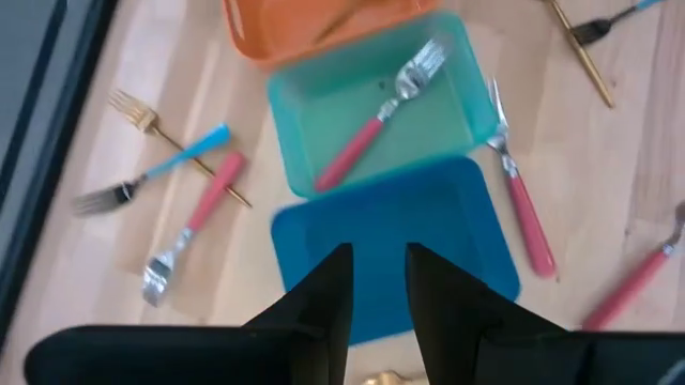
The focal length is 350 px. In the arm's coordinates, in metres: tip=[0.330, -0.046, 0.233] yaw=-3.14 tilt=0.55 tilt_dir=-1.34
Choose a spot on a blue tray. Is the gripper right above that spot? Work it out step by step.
Blue tray: at (396, 246)
Spot straight below the gripper: (390, 258)
Error right in the picture: about 0.007 m
Error up in the picture: about 0.012 m
Picture right, in the arm's axes = (cos(yaw), sin(yaw)) = (cos(-3.14), sin(-3.14)) = (-1.000, -0.002)
Picture up, in the arm's axes = (-sin(yaw), cos(yaw)) = (0.002, -1.000)
Move = error right * picture right + error up * picture up = 0.007 * (-1.000, -0.002) + 0.012 * (0.002, -1.000) = (-0.007, -0.012) m
Goal = tip + move = (0.330, -0.046) + (-0.007, -0.012) = (0.323, -0.058) m
Distance to move = sqrt((-0.007)^2 + (-0.012)^2) = 0.014 m
Lined up (within 0.02 m)? 0.014 < 0.02, so yes
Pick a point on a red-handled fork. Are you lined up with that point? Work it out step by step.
Red-handled fork: at (375, 128)
Spot straight below the gripper: (390, 258)
Error right in the picture: about -0.012 m
Error up in the picture: about 0.131 m
Picture right, in the arm's axes = (cos(yaw), sin(yaw)) = (cos(-3.14), sin(-3.14)) = (-1.000, -0.002)
Picture up, in the arm's axes = (-sin(yaw), cos(yaw)) = (0.002, -1.000)
Move = error right * picture right + error up * picture up = -0.012 * (-1.000, -0.002) + 0.131 * (0.002, -1.000) = (0.012, -0.131) m
Goal = tip + move = (0.330, -0.046) + (0.012, -0.131) = (0.342, -0.177) m
Distance to move = sqrt(0.012^2 + (-0.131)^2) = 0.132 m
Lined up (within 0.02 m)? 0.132 >= 0.02, so no
